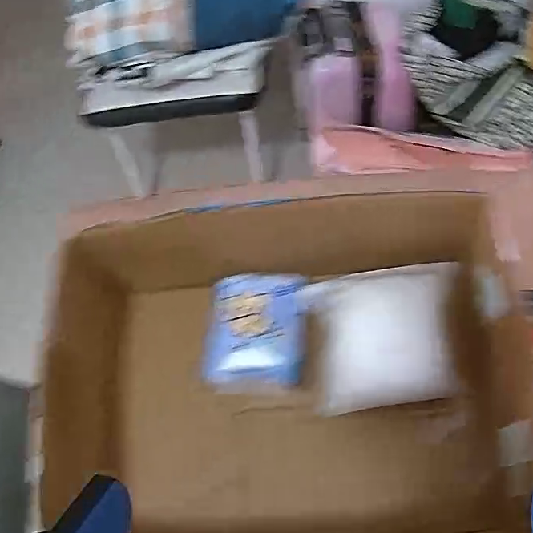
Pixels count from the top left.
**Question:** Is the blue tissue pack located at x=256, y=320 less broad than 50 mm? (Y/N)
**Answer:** N

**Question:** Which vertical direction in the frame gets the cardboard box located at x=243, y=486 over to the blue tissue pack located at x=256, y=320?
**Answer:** up

